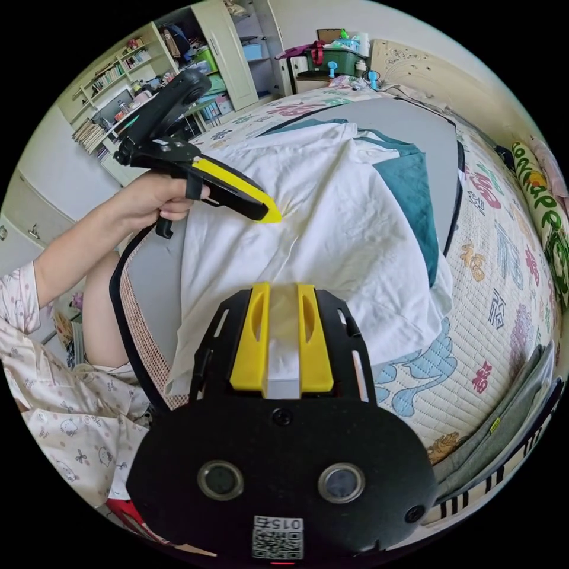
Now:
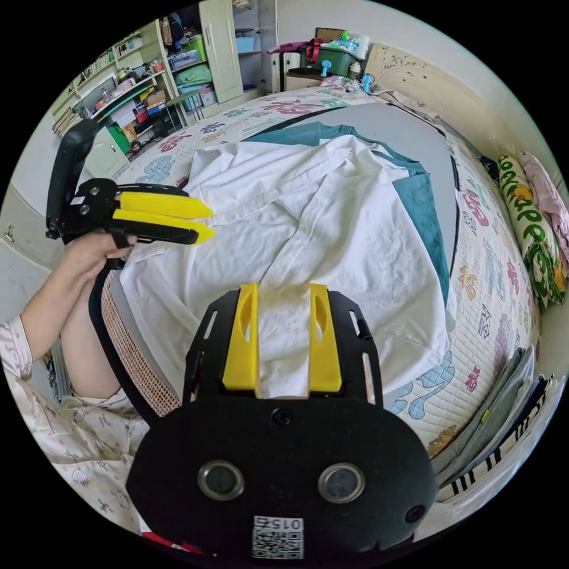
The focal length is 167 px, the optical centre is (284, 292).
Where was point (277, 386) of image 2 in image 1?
hidden
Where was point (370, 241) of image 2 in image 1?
[336, 215]
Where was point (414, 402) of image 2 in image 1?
[399, 393]
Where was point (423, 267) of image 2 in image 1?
[399, 237]
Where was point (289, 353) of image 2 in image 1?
hidden
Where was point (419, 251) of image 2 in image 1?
[395, 222]
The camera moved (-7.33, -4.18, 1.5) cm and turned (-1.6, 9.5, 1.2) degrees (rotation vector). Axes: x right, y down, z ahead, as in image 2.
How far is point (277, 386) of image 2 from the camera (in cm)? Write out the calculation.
Same point in image 1: hidden, so can't triangulate
Depth ≈ 14.4 cm
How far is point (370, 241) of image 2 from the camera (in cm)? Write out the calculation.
Same point in image 1: (336, 215)
Lens distortion: too large to triangulate
Depth ≈ 18.4 cm
